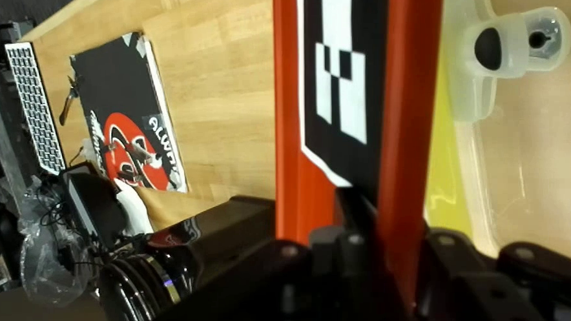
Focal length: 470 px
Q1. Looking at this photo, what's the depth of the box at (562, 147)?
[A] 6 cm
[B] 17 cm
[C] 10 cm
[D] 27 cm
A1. [D]

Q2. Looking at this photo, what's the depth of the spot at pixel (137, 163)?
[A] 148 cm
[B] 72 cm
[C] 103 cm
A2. [B]

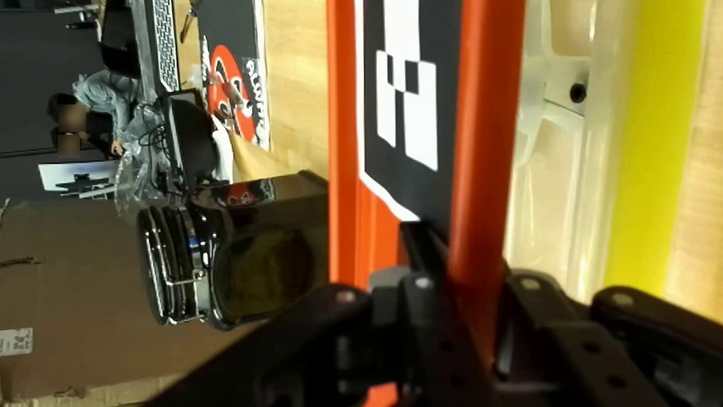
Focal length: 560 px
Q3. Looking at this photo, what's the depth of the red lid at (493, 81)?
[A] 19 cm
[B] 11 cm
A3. [B]

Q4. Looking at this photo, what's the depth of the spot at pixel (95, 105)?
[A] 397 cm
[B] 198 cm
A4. [A]

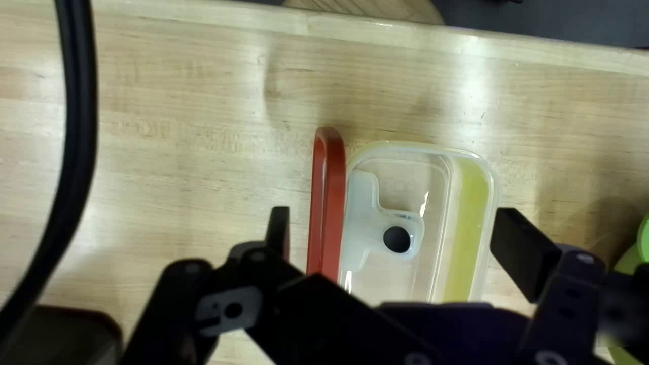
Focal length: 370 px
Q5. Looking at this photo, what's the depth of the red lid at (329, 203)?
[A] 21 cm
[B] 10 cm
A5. [A]

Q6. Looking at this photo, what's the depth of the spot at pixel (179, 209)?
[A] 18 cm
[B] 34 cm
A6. [B]

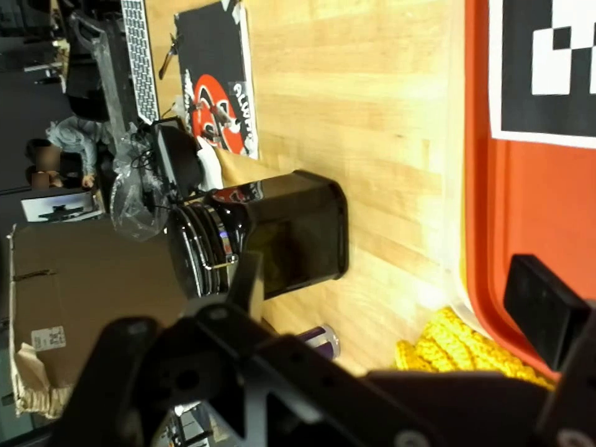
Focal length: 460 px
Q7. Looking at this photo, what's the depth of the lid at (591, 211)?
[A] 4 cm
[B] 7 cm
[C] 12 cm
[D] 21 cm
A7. [D]

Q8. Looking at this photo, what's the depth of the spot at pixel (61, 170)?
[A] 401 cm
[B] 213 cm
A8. [A]

